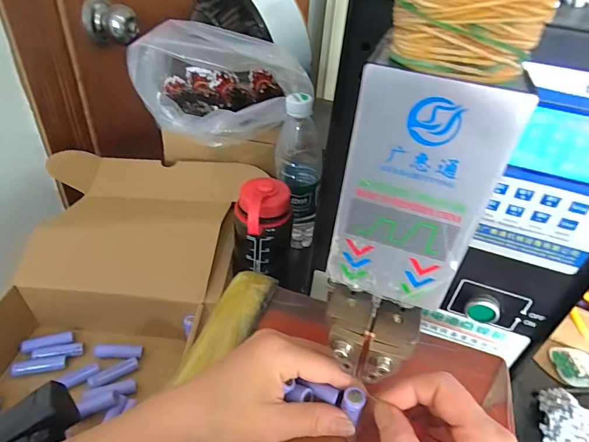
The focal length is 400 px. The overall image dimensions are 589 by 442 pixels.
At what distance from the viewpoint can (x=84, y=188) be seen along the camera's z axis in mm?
560

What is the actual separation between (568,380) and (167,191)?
0.62 metres

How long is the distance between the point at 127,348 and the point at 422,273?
14.63 inches

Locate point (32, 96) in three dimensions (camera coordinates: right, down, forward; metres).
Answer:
(-0.361, -0.172, 0.546)

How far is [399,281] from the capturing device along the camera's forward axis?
22.5cm

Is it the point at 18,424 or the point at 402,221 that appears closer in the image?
the point at 402,221

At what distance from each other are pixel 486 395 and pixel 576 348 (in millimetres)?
281

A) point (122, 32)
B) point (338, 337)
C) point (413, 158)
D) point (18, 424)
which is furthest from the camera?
point (122, 32)

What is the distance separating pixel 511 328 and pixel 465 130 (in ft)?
0.94

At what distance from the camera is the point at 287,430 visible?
251 millimetres

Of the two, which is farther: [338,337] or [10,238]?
[10,238]

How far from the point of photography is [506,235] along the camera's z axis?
322 mm

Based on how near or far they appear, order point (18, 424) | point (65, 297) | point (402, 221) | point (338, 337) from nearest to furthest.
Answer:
point (402, 221) < point (338, 337) < point (18, 424) < point (65, 297)

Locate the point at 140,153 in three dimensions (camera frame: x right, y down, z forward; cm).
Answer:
(-30.0, -13.2, 77.0)

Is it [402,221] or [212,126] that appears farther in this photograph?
[212,126]

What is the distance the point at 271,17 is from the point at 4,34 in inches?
16.81

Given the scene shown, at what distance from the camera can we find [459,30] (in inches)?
5.95

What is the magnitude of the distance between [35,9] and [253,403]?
567mm

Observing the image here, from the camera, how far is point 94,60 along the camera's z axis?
0.63 m

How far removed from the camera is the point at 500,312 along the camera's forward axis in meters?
0.36

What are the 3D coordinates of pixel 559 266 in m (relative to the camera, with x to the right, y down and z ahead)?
(0.217, 0.037, 0.324)

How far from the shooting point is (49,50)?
55.2cm

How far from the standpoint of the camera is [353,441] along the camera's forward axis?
0.929 ft
